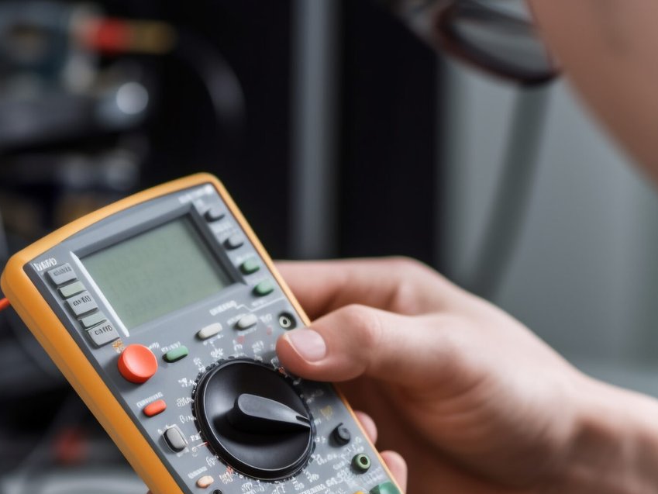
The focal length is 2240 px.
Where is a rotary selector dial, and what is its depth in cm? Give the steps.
Position in the image: (254, 419)
Edges: (208, 371), (301, 467)
Size in the image = √((301 − 208)² + (467 − 371)²) = 134 px
True size ≈ 5.3 cm
Distance = focal length × true size ÷ size in the image = 2240 × 5.3 ÷ 134 = 88.6 cm
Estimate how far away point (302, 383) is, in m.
0.919
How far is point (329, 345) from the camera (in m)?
0.912
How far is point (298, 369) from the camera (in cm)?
90.9
